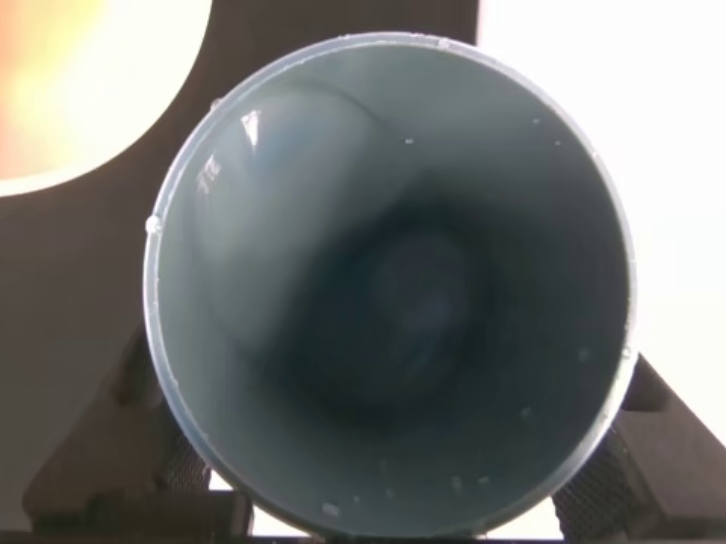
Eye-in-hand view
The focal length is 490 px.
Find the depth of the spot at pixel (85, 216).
I'd estimate 22.3 centimetres.

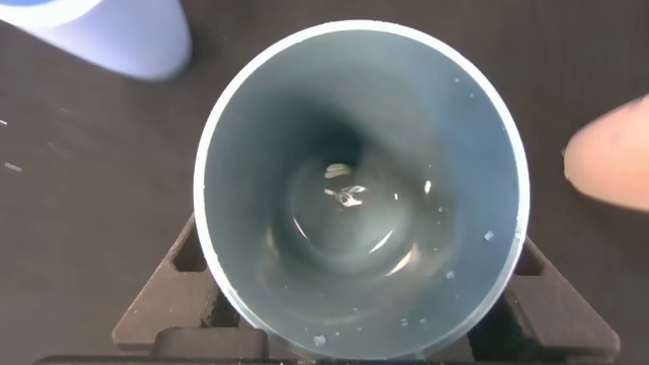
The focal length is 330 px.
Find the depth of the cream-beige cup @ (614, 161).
I'd estimate 19.4 centimetres.

